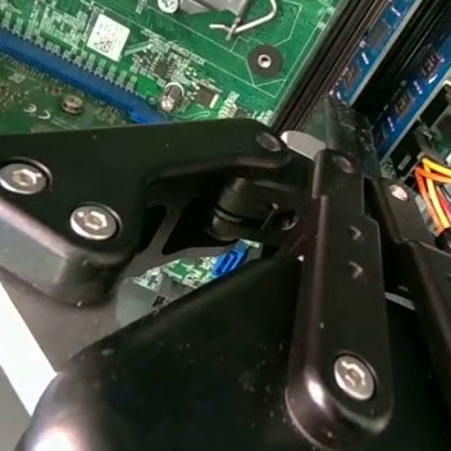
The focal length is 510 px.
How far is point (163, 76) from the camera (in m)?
0.18
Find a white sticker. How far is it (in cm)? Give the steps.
Location: (109, 35)
Endpoints: (93, 29), (125, 45)
Size in pixels = sqrt((125 - 93)**2 + (45 - 29)**2) = 36 px
Physical size ~ 1.2 cm
Distance = focal length * physical size / size in pixels = 510 * 1.2 / 36 = 17.0 cm
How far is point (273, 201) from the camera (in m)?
0.12
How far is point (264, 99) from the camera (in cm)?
18.7
